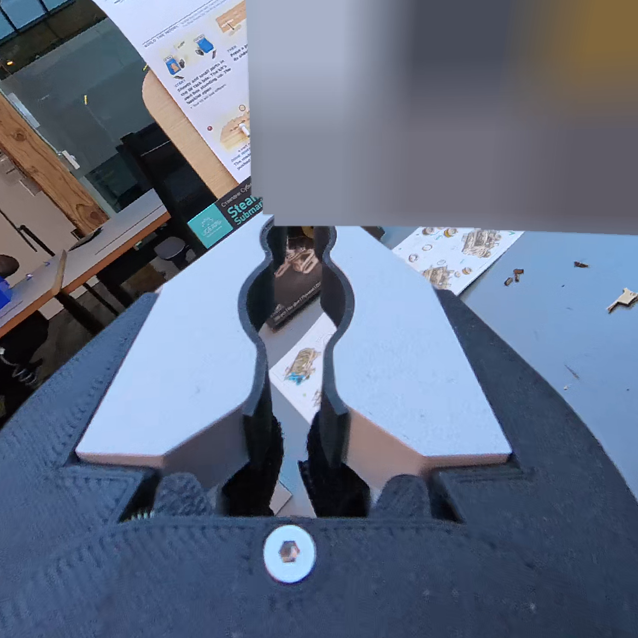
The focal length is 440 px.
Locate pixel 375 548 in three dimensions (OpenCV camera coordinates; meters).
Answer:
(0.006, 0.025, 0.056)

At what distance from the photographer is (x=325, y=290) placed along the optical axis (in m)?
0.107

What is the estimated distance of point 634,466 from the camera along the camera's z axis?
28.2 centimetres

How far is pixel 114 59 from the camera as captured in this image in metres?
3.403

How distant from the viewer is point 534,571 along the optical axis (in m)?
0.055

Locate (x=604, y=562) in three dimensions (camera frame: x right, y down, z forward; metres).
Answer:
(0.034, 0.028, 0.060)

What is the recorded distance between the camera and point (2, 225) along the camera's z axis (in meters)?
3.925

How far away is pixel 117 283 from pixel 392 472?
2025 millimetres

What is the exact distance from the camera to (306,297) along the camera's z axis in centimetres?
57.0

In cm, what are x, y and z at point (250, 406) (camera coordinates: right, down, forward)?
(-1.1, 1.3, 7.4)

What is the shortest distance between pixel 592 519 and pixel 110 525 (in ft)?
0.203

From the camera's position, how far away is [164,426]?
0.071 m

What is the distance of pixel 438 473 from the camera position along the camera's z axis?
0.068 meters

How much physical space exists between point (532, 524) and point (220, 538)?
39mm

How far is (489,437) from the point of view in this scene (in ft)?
0.234
